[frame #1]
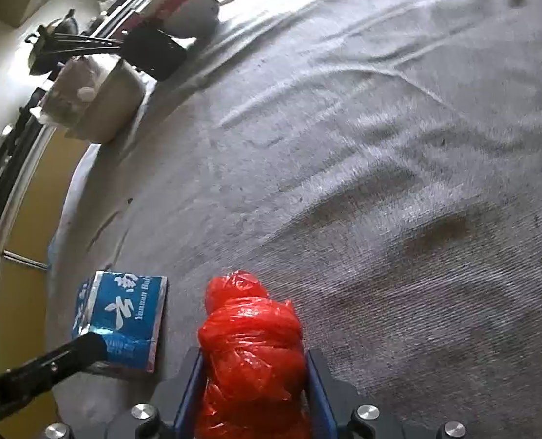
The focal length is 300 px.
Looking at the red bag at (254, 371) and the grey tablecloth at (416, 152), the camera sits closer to the red bag.
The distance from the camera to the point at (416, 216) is 13 cm.
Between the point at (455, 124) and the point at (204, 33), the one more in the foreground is the point at (455, 124).
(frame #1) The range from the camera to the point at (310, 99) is 21 cm.
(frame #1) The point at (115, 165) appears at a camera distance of 40 cm.
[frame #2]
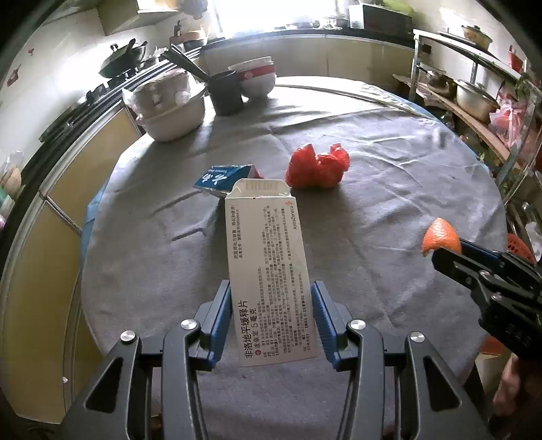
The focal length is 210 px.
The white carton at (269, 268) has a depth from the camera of 12 cm.
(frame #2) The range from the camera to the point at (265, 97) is 47 cm.
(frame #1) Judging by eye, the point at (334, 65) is 21 cm from the camera.
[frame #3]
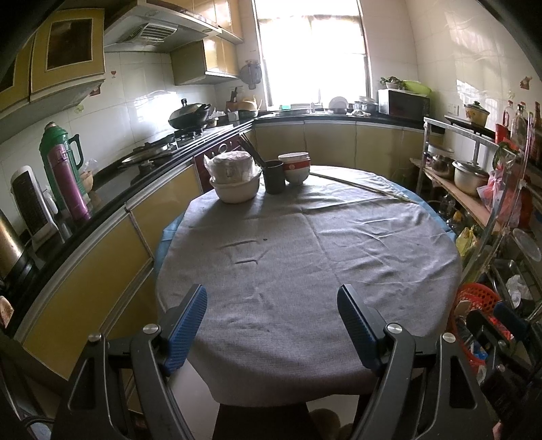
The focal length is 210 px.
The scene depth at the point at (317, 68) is 166 cm.
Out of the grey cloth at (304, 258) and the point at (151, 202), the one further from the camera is the point at (151, 202).
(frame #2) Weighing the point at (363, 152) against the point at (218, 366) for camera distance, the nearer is the point at (218, 366).
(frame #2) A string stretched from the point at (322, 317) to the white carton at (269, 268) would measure 4 cm.
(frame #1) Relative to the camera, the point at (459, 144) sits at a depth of 13 cm.
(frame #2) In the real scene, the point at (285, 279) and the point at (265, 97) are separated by 53 cm, point to point.
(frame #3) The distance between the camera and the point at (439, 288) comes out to 31 cm.
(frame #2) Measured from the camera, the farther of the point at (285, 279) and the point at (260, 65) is the point at (260, 65).
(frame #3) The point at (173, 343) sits 7 cm from the camera.
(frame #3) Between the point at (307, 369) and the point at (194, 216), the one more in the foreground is the point at (307, 369).
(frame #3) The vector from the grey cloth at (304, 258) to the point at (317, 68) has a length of 221 cm.
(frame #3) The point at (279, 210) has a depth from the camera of 63 cm.
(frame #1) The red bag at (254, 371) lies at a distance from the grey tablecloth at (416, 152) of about 13 cm.
